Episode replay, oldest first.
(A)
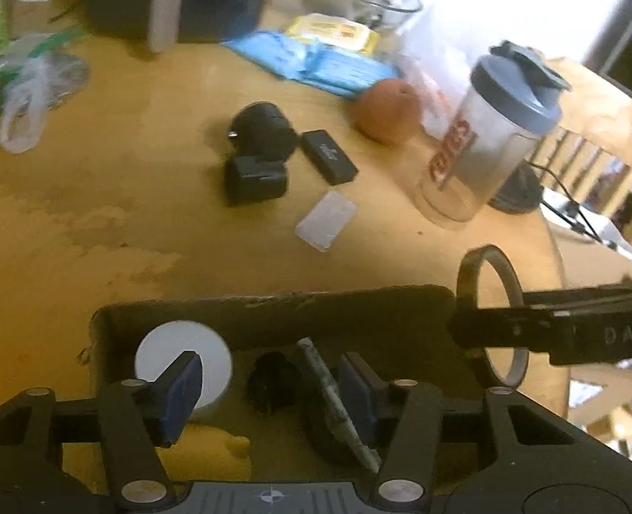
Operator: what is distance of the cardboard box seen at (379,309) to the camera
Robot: 299 millimeters
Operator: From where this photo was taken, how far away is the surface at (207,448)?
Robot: 207 millimeters
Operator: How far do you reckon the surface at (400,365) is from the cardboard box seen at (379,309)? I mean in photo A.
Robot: 59 millimeters
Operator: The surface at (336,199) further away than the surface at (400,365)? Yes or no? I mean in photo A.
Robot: yes
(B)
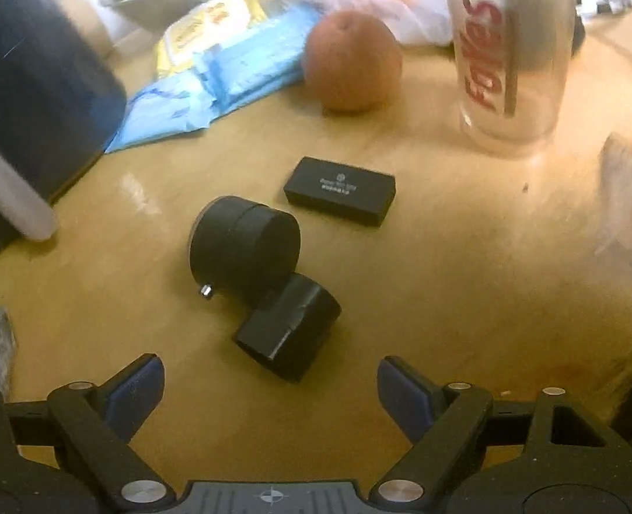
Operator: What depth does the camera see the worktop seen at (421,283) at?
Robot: 242 millimeters
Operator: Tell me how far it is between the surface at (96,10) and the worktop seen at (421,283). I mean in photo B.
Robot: 593 millimeters
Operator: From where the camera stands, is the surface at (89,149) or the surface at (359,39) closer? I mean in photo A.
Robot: the surface at (89,149)
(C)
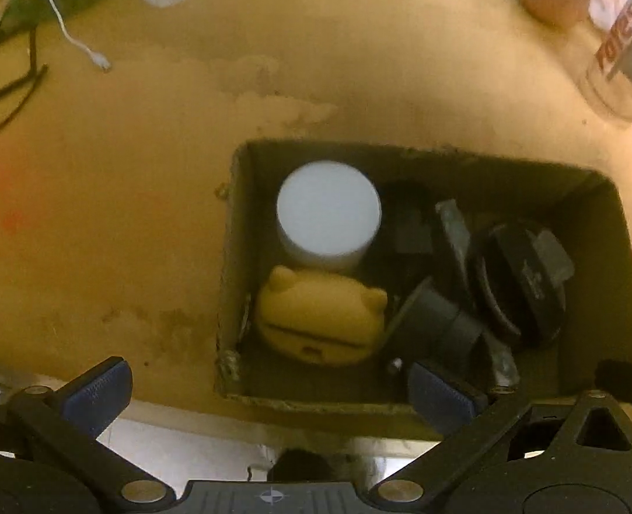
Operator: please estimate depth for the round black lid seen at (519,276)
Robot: 224 millimeters
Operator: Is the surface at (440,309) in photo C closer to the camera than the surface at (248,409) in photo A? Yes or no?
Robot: yes
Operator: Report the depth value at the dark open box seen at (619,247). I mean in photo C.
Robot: 217 millimeters
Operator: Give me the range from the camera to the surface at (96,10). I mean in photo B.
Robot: 502 millimeters
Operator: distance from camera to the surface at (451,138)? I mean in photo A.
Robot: 386 millimeters
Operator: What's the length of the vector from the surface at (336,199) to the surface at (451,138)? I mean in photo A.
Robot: 125 millimeters
